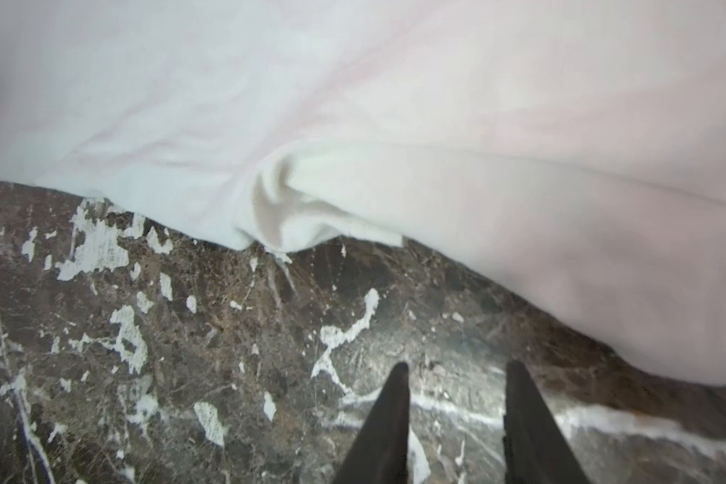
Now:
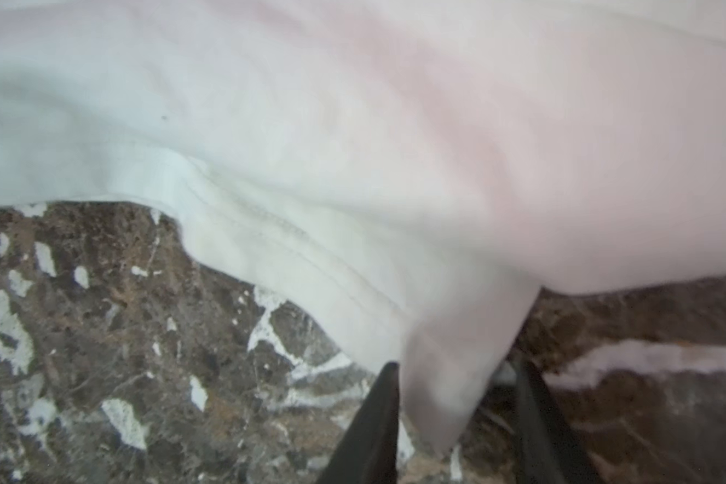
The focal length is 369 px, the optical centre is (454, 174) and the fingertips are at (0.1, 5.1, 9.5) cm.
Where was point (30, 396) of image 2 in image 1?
[140, 392]
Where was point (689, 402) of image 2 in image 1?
[639, 460]
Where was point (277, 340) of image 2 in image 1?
[334, 372]
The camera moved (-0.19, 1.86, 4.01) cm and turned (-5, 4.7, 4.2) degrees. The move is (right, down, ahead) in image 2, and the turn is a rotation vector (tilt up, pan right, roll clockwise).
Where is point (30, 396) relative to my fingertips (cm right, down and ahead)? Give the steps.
In image 1: (140, 392)
Lens distortion: small
With the camera's turn undone = (140, 392) rotated by (5, -4.7, -4.2) degrees = (119, 388)
Parallax in x = 119 - 30 = 89 px
Pixels from centre = 119 - 454 = -335 px
Depth = (focal length * move right - pixels from centre * move ahead) / parallax = (369 * (-0.19) - (-335) * 4.01) / 89 = (-70.11 - (-1343.35)) / 89 = 1273.24 / 89 = 14.3 cm
Right of the camera: about -16.5 cm
Down from the camera: about 8.1 cm
Offset = (right, down, depth) - fingertips = (-16.5, 8.1, 14.3) - (0.1, 5.1, 9.5) = (-16.6, 3.0, 4.8) cm
If I closed now, would that point be between the fingertips? no
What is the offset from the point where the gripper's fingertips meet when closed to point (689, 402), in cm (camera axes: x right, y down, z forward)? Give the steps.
In image 1: (639, 460)
Lens distortion: small
With the camera's turn undone = (639, 460) rotated by (5, -4.7, -4.2) degrees = (610, 391)
Parallax in x = 610 - 689 = -79 px
Pixels from centre = 610 - 454 = 156 px
Depth = (focal length * move right - pixels from centre * move ahead) / parallax = (369 * (-0.19) - 156 * 4.01) / (-79) = (-70.11 - 625.56) / (-79) = -695.67 / (-79) = 8.8 cm
Right of the camera: about 5.6 cm
Down from the camera: about 5.1 cm
Offset = (right, down, depth) - fingertips = (5.6, 5.1, 8.8) - (0.1, 5.1, 9.5) = (5.5, 0.0, -0.7) cm
If I closed now, would that point be between the fingertips? no
